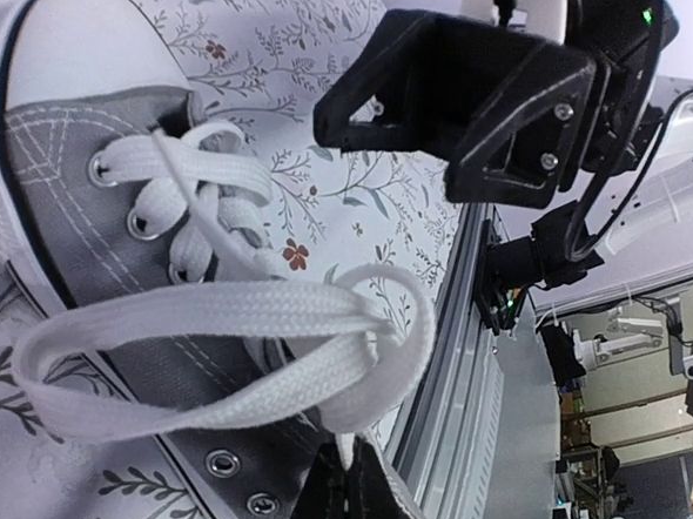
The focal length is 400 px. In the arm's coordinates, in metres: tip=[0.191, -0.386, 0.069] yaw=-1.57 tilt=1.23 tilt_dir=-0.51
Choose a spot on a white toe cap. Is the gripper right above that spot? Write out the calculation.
White toe cap: at (86, 44)
Where the gripper would land: (203, 452)
Error right in the image ≈ -0.093 m
Error up in the image ≈ 0.092 m
Image right, in the arm's axes = (cos(yaw), sin(yaw)) = (cos(-1.57), sin(-1.57)) = (0.001, -1.000)
Image up, in the arm's axes = (-sin(yaw), cos(yaw)) = (1.000, 0.001)
Move = error right · image right + error up · image up = -0.093 · (0.001, -1.000) + 0.092 · (1.000, 0.001) = (0.092, 0.093) m
Goal = tip + move = (0.191, -0.386) + (0.092, 0.093) = (0.283, -0.293) m
Distance to move = √(0.092² + 0.093²) = 0.131 m
Lined up (within 0.02 m)? 0.131 ≥ 0.02, so no
